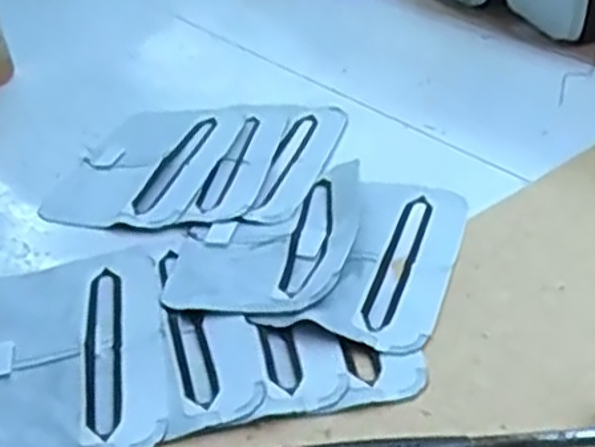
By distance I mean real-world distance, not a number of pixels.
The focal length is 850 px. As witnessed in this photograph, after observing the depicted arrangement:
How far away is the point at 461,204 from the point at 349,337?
176 millimetres

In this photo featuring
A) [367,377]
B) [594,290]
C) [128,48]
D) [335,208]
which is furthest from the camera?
[128,48]

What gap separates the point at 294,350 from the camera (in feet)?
1.738

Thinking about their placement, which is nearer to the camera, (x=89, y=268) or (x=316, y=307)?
(x=316, y=307)

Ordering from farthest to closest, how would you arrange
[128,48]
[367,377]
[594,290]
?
[128,48], [594,290], [367,377]

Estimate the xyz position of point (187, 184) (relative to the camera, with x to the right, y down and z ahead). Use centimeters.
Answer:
(-9.0, -3.2, 69.1)

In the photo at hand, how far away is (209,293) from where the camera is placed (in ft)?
1.877

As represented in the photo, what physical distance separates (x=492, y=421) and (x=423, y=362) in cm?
5.7

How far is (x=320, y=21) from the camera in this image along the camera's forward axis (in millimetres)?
986

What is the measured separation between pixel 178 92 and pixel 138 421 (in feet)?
1.481

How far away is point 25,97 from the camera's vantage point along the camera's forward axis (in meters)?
0.864

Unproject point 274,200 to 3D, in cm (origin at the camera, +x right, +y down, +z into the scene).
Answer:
(-1.9, -1.9, 67.4)

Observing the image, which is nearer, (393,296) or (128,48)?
(393,296)

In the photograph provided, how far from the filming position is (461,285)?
1.894 ft

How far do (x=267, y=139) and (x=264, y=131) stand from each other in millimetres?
12

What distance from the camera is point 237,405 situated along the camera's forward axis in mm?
493

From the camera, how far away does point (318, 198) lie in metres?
0.670

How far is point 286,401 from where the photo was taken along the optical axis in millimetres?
495

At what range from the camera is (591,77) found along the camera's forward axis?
2.619 feet

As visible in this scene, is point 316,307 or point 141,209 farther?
point 141,209

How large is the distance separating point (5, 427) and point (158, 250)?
180 millimetres

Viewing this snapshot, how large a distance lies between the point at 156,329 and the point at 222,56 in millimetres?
457

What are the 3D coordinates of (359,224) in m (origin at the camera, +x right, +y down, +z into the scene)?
(0.045, 0.000, 0.626)
